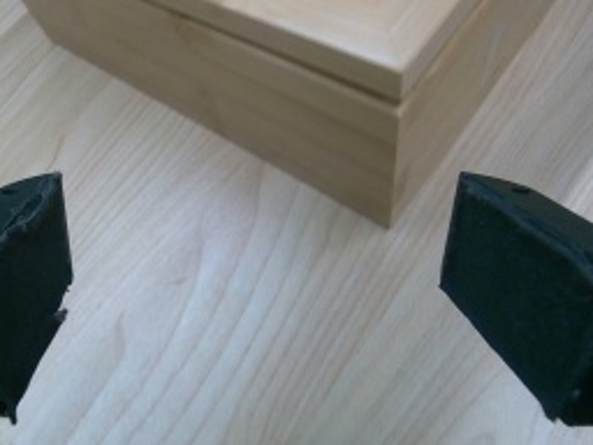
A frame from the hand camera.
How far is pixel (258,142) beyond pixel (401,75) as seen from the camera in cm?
8.0 centimeters
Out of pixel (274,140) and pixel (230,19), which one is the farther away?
Pixel (274,140)
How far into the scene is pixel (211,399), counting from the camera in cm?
18.4 centimeters
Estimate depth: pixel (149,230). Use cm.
21.8 centimeters
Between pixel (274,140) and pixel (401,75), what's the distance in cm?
7.8 centimeters
